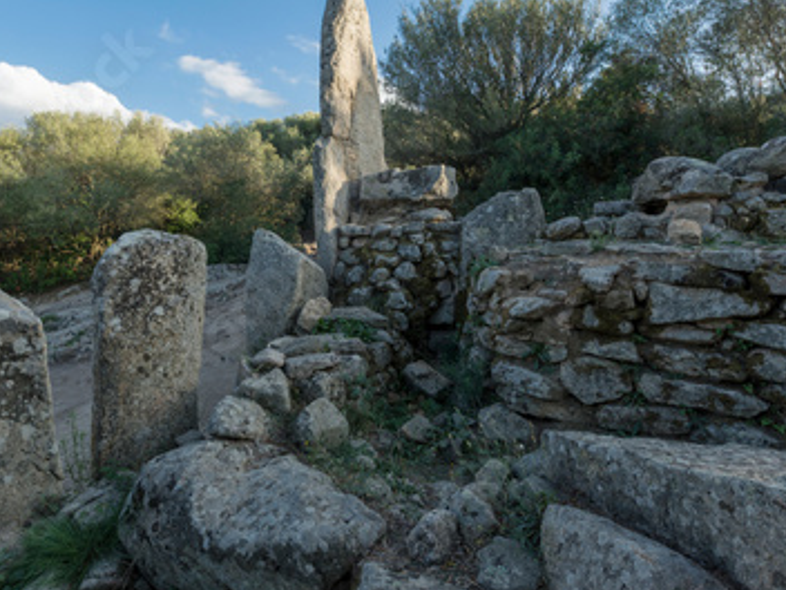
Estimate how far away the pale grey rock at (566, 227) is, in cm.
430.9
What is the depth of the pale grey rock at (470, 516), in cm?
204.5
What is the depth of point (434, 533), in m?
1.96
